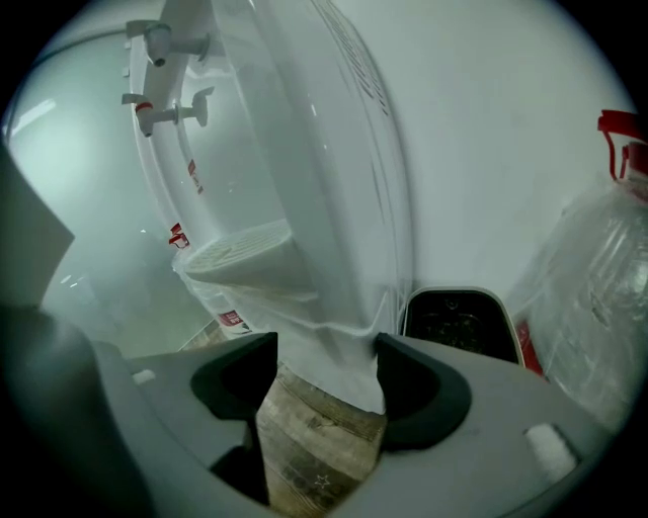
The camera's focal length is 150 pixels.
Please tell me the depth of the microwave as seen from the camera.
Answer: I don't see the microwave anywhere in the frame.
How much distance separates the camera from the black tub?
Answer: 26.4 cm
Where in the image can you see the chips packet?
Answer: I can't tell, because I don't see any chips packet.
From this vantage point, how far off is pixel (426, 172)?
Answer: 22.1 cm
